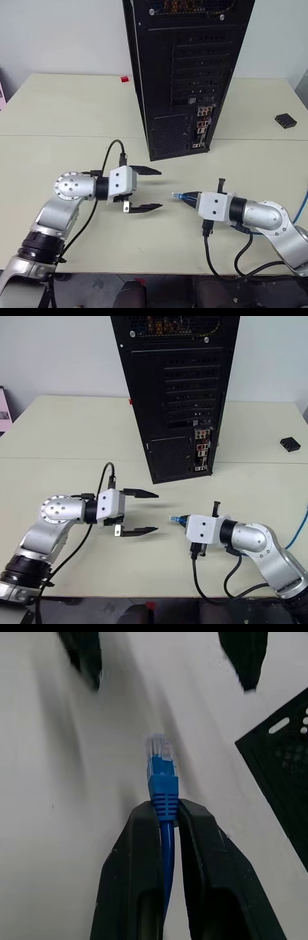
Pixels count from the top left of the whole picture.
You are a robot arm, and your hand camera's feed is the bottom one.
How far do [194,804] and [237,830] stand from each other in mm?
125

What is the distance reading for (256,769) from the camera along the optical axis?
22.4 cm

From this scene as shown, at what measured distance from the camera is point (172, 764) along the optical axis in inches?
4.00

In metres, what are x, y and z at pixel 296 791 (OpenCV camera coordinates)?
(0.112, 0.004, 0.209)

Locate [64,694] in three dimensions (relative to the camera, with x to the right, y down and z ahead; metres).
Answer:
(-0.059, -0.060, 0.166)

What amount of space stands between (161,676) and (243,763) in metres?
0.11

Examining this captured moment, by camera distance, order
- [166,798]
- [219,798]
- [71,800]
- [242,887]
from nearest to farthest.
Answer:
[242,887], [166,798], [71,800], [219,798]

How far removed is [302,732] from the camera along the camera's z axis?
0.647 ft

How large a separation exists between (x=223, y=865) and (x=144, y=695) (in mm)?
172

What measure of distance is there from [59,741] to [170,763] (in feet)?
0.27

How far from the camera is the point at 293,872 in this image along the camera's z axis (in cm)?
21.5

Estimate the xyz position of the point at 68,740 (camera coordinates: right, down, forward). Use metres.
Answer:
(-0.053, -0.028, 0.156)

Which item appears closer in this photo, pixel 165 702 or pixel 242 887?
pixel 242 887

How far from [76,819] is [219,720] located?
16.6cm

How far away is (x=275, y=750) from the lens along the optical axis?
0.695ft

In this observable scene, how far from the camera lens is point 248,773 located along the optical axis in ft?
0.77

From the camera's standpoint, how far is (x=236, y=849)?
0.07m

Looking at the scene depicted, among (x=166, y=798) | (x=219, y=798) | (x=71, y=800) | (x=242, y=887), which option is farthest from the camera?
(x=219, y=798)

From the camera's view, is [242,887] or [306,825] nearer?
[242,887]

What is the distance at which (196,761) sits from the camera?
0.21 meters

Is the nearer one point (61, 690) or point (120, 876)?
point (120, 876)

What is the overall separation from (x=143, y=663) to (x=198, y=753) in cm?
9.2

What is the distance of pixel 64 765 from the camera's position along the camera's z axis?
0.15 meters
